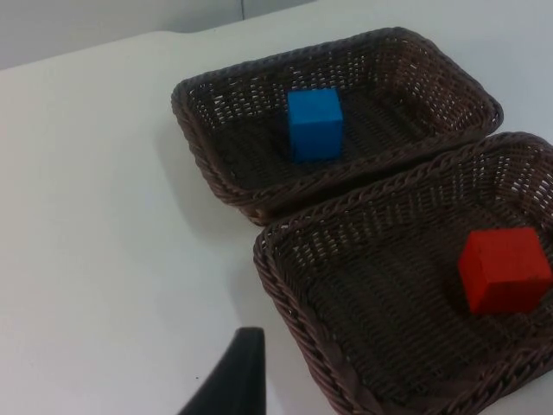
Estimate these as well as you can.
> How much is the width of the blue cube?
about 5.1 cm
